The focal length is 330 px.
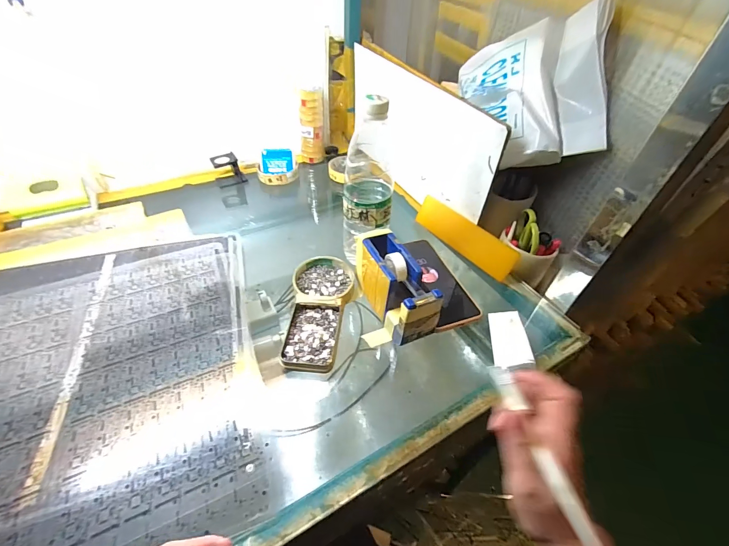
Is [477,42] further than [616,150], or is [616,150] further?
[477,42]

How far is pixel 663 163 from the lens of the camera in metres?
0.310

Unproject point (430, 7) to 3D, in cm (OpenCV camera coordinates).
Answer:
(13.7, -54.9, 68.3)

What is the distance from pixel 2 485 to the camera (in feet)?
0.909

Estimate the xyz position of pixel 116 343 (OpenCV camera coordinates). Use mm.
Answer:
(-285, 80, 378)

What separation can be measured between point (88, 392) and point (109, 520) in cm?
12.9

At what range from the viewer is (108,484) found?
0.913 feet

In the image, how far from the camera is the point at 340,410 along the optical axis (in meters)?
0.511

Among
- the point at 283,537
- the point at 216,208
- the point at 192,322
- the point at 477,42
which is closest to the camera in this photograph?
the point at 283,537

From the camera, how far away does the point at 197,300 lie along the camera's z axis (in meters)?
0.429

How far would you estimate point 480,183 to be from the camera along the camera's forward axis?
478 mm

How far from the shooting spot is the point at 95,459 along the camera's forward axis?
0.955 feet

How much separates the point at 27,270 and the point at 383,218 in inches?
19.29

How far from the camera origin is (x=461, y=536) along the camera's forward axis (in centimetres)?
90.5

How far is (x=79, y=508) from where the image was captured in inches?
10.56

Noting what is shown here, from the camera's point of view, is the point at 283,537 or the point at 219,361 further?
the point at 219,361

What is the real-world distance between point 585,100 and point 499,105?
0.105 meters

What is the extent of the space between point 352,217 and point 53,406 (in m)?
0.372

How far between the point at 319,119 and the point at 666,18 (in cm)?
53.4

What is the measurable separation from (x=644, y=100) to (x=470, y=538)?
3.487 feet

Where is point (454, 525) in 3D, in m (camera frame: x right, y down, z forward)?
(0.249, 0.701, 0.916)

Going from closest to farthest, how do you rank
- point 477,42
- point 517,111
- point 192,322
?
point 192,322 < point 517,111 < point 477,42

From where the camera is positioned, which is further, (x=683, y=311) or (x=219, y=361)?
(x=683, y=311)
